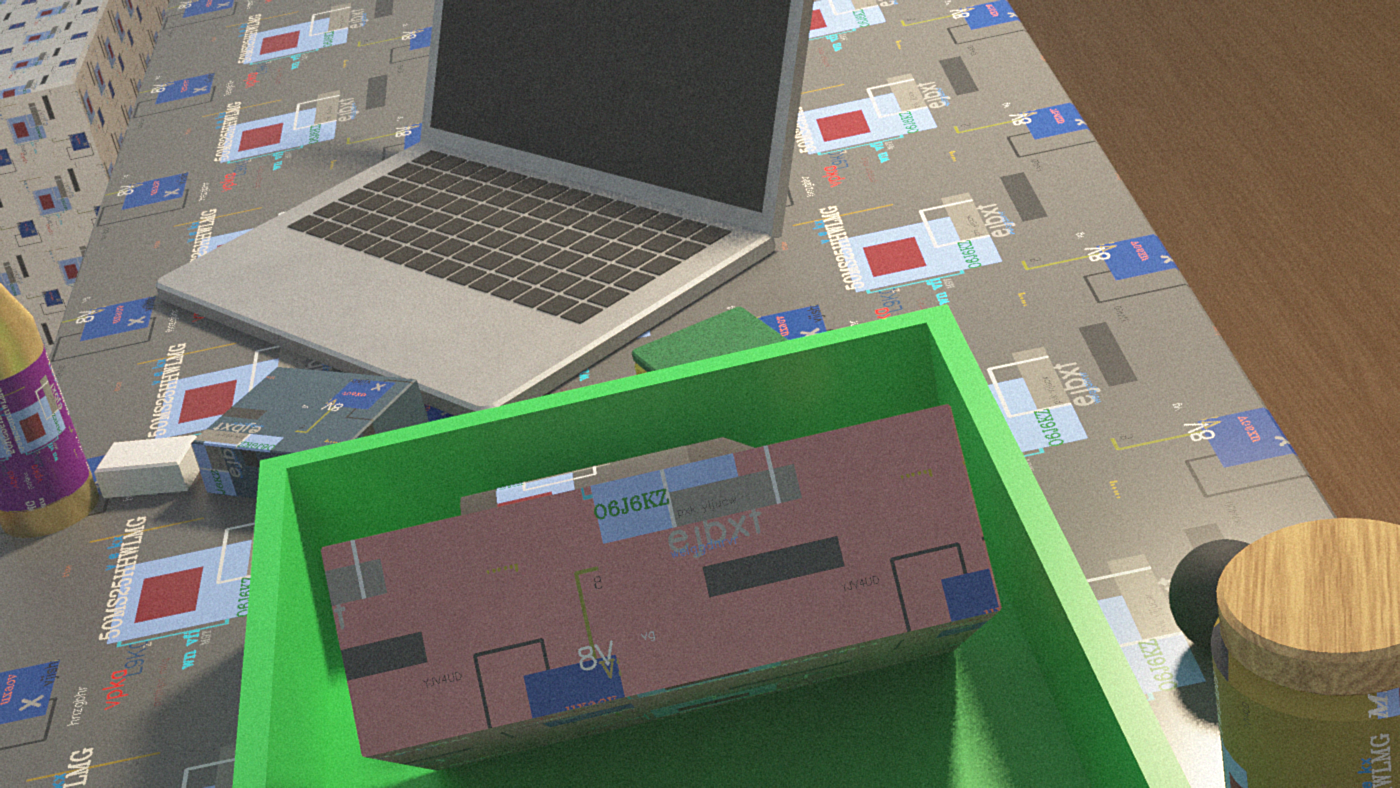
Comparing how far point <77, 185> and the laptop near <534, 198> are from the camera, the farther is point <77, 185>.
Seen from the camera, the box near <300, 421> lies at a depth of 3.6 feet.
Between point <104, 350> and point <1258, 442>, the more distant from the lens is point <104, 350>.
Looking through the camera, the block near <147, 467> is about 3.7 feet away.
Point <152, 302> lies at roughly 4.4 feet from the camera.
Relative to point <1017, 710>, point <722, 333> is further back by 0.8 feet.
